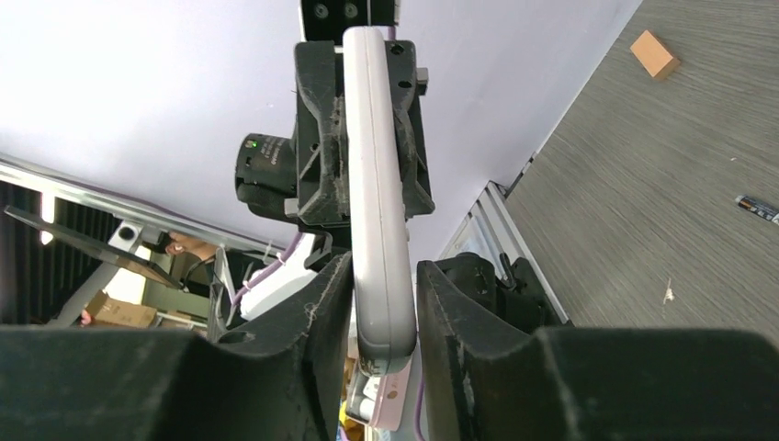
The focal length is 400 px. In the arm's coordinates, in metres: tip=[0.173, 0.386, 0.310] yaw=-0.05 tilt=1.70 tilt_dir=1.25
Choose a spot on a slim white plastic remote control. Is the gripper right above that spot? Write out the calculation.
Slim white plastic remote control: at (377, 231)
Going straight down, the gripper lands: right of the picture
Error right in the picture ~ 0.026 m (measured in the arm's xy plane; from this camera angle, the point appears left of the landing spot)
Error up in the picture ~ -0.019 m
Picture right, in the arm's axes = (cos(yaw), sin(yaw)) = (cos(-0.05), sin(-0.05)) = (0.999, -0.050)
Picture up, in the arm's axes = (-sin(yaw), cos(yaw)) = (0.050, 0.999)
Move = error right * picture right + error up * picture up = 0.026 * (0.999, -0.050) + (-0.019) * (0.050, 0.999) = (0.025, -0.020) m
Goal = tip + move = (0.173, 0.386) + (0.025, -0.020) = (0.198, 0.366) m
Distance to move = sqrt(0.025**2 + (-0.020)**2) = 0.032 m
Lined up (within 0.02 m)? 0.032 >= 0.02, so no
